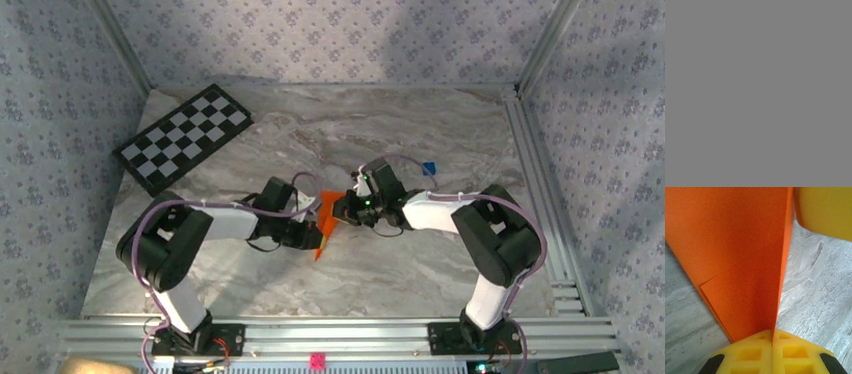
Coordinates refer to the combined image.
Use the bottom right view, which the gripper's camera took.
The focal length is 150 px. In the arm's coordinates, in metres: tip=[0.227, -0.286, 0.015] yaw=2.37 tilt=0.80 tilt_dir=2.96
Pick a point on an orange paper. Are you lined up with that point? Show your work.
Orange paper: at (739, 257)
Spot straight below the gripper: (767, 336)
Error right in the image ≈ -0.024 m
Error up in the image ≈ 0.046 m
Image right, in the arm's axes = (cos(yaw), sin(yaw)) = (cos(2.37), sin(2.37)) = (-0.717, 0.697)
Image up, in the arm's axes = (-sin(yaw), cos(yaw)) = (-0.697, -0.717)
Move = error right · image right + error up · image up = -0.024 · (-0.717, 0.697) + 0.046 · (-0.697, -0.717) = (-0.015, -0.050) m
New position = tip + move = (0.227, -0.286) + (-0.015, -0.050) = (0.212, -0.336) m
Distance to move = √((-0.015)² + (-0.050)²) = 0.052 m
Lined up (within 0.02 m)? 0.052 ≥ 0.02, so no
